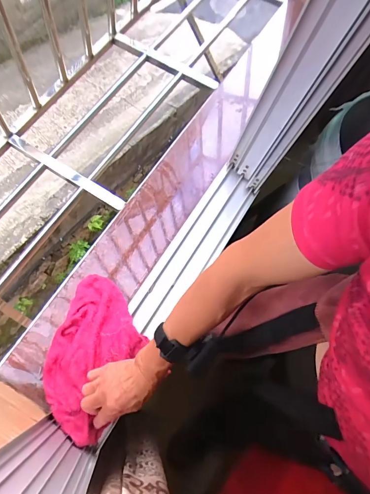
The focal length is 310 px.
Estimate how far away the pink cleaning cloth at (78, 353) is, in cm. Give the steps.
Opposite edges: (123, 294), (58, 423)
Actual size ≈ 26.5 cm
Apparent size = √((123 − 58)² + (423 − 294)²) = 144 px
Distance from the camera = focal length × actual size ÷ apparent size = 310 × 26.5 ÷ 144 = 57.0 cm
